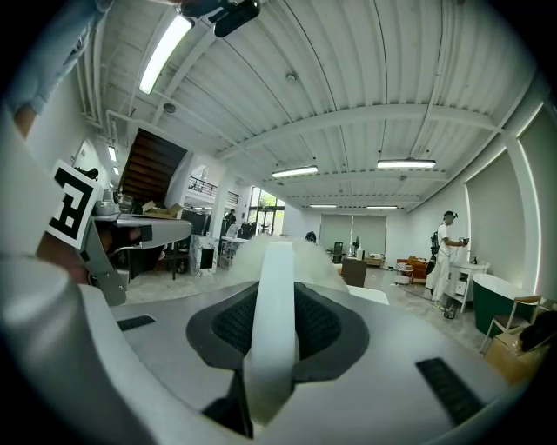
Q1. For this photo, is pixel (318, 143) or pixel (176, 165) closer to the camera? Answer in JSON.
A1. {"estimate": "pixel (318, 143)"}

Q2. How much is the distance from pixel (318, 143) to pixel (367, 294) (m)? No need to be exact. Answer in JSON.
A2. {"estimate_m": 2.6}

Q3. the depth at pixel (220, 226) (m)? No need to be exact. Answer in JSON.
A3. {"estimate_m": 3.2}

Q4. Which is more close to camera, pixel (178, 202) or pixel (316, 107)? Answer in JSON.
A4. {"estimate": "pixel (316, 107)"}

